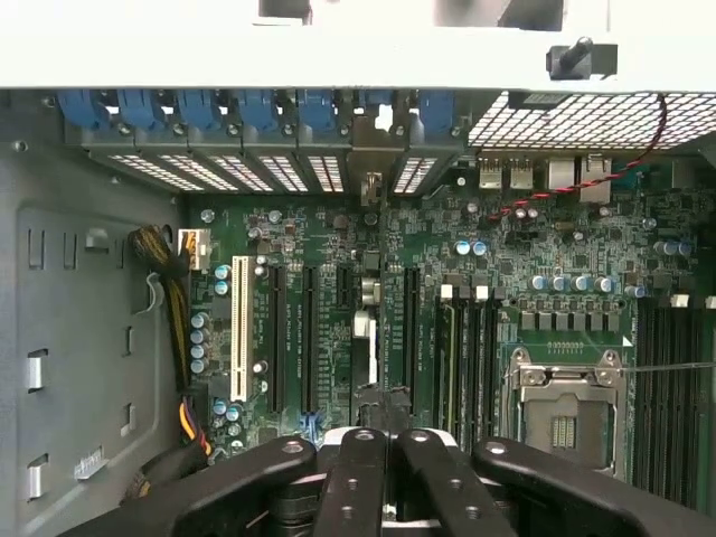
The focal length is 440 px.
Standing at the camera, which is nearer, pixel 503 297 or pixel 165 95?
pixel 165 95

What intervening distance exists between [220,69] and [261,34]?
15 mm

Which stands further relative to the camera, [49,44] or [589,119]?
[589,119]

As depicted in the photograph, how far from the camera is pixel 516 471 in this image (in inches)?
3.70

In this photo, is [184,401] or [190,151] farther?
[184,401]

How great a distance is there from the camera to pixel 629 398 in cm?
26.8

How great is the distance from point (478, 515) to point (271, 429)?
214 millimetres

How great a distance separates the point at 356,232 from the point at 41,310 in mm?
164

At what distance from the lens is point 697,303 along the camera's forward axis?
0.25 m

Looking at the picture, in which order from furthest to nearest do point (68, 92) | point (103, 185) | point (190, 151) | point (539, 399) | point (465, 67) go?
point (539, 399)
point (103, 185)
point (190, 151)
point (68, 92)
point (465, 67)

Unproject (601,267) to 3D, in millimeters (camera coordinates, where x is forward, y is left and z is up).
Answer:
(267, -149, 4)

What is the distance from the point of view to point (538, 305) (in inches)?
10.48

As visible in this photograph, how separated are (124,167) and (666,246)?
29.6cm

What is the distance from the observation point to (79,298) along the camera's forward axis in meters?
0.18

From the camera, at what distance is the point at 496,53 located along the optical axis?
0.12 m

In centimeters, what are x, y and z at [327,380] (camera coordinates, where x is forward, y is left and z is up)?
(27.0, 1.8, -6.5)

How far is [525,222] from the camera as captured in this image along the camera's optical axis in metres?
0.27

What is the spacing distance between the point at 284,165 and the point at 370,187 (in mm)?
53

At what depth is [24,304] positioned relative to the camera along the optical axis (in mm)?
147

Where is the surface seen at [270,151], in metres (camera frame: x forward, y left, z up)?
(0.169, 0.033, 0.047)

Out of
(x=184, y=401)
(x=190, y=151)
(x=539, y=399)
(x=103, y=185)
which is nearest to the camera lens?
(x=190, y=151)

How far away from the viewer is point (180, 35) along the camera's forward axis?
0.12 metres

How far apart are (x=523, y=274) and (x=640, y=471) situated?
14.1 cm
